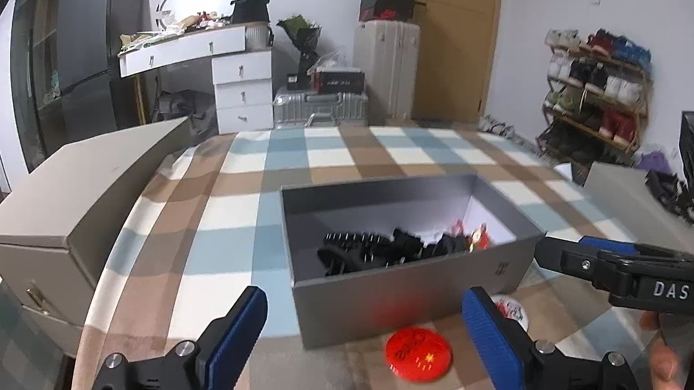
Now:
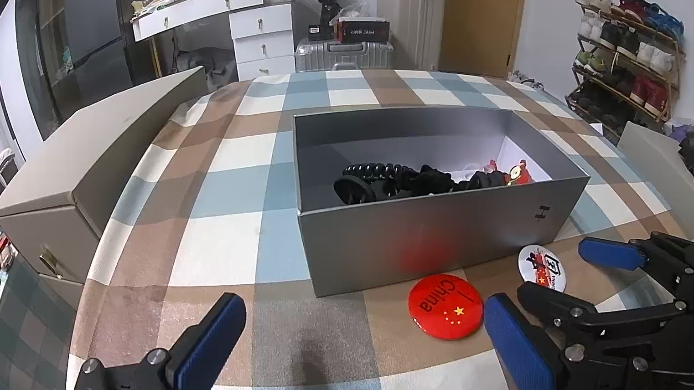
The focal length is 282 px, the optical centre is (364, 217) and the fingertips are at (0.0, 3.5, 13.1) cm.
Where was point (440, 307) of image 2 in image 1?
[412, 355]
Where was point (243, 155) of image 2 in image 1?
[230, 214]
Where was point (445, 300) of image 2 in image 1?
[417, 349]
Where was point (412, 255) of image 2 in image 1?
[387, 313]
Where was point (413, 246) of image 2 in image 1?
[387, 307]
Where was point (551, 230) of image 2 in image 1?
[513, 280]
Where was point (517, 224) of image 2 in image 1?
[479, 281]
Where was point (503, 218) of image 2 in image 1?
[466, 278]
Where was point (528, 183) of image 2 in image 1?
[487, 247]
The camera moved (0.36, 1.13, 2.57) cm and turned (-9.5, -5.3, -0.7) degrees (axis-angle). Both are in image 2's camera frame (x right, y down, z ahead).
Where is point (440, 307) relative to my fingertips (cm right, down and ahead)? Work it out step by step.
Match in image 1: (412, 355)
Lens distortion: too large to triangulate
Estimated depth ≈ 14.2 cm
Right of the camera ≈ 4.1 cm
Down from the camera ≈ 4.9 cm
From the fingertips = (right, down, depth) - fingertips = (4.1, 4.9, 14.2) - (0.0, 3.5, 13.1) = (4.1, 1.4, 1.1) cm
If I closed now, would that point be between the fingertips? maybe
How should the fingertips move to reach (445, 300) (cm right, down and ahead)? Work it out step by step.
Match in image 1: (417, 349)
Lens distortion: small
With the camera's turn undone = (417, 349) rotated by (9.5, 5.3, 0.7) degrees = (439, 298)
Shift in x = 439 - 445 = -6 px, too small to triangulate
Estimated depth ≈ 14.5 cm
Right of the camera ≈ 4.4 cm
Down from the camera ≈ 4.6 cm
From the fingertips = (right, down, depth) - fingertips = (4.4, 4.6, 14.5) - (0.0, 3.5, 13.1) = (4.4, 1.1, 1.4) cm
If I closed now, would that point be between the fingertips? maybe
